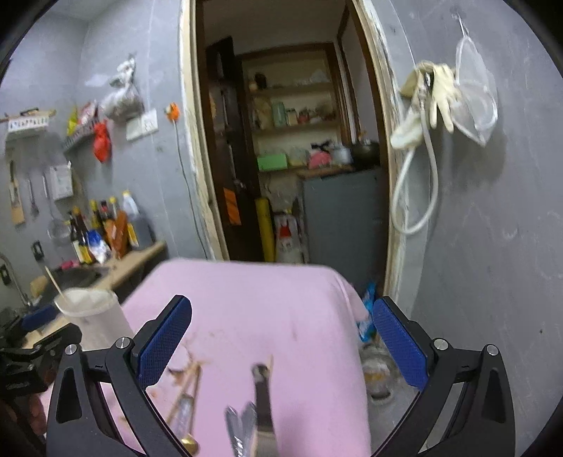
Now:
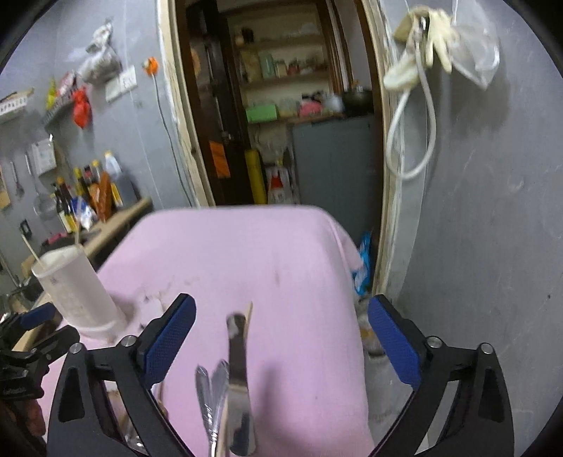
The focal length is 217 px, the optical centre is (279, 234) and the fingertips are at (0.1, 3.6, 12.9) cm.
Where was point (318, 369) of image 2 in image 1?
[331, 409]
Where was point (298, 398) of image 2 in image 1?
[315, 433]
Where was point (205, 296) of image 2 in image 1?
[229, 347]
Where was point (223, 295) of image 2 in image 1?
[247, 347]
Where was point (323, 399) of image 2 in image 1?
[335, 433]
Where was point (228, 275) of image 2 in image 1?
[250, 330]
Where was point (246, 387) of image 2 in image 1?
[271, 427]
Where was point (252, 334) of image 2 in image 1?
[274, 382]
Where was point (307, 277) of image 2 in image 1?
[320, 333]
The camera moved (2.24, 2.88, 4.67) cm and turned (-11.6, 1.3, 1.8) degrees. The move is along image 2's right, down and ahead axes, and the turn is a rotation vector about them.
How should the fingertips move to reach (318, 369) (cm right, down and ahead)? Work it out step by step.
In image 1: (331, 409)
Lens distortion: too large to triangulate
Estimated depth ≈ 16.5 cm
Right of the camera ≈ 3.5 cm
Down from the camera ≈ 12.1 cm
Offset = (right, down, depth) − fingertips = (3.5, 12.1, 16.5) − (0.1, 3.6, 12.9) = (3.4, 8.5, 3.6) cm
Between the fingers? no
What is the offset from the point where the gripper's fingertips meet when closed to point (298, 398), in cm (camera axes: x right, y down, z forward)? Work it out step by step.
In image 1: (315, 433)
Lens distortion: too large to triangulate
Estimated depth ≈ 14.3 cm
Right of the camera ≈ 1.7 cm
Down from the camera ≈ 13.8 cm
Offset = (right, down, depth) − fingertips = (1.7, 13.8, 14.3) − (0.1, 3.6, 12.9) = (1.6, 10.2, 1.4) cm
Between the fingers? no
